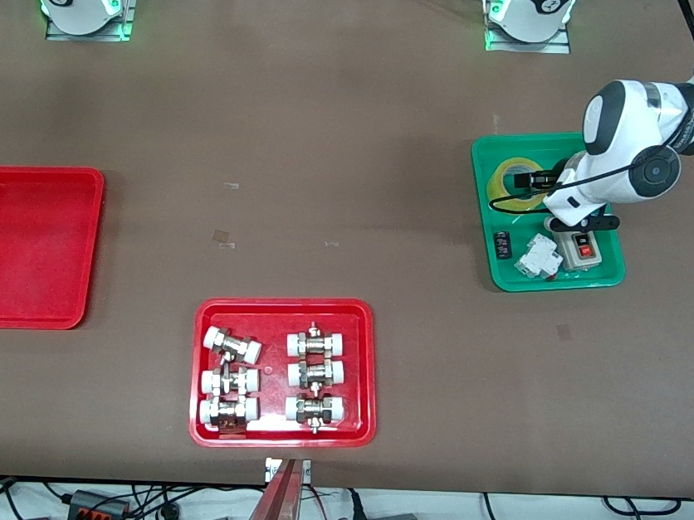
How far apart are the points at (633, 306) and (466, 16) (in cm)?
73.9
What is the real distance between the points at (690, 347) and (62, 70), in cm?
143.8
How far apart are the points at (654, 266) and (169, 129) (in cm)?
104.6
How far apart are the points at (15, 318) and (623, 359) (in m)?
1.171
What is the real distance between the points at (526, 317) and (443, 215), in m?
0.256
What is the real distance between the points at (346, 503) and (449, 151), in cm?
72.9
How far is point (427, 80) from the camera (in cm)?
123.4
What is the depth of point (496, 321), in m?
1.053
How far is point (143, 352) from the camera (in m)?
1.035
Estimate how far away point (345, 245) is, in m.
1.107
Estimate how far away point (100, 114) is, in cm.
120.7
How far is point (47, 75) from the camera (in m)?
1.238
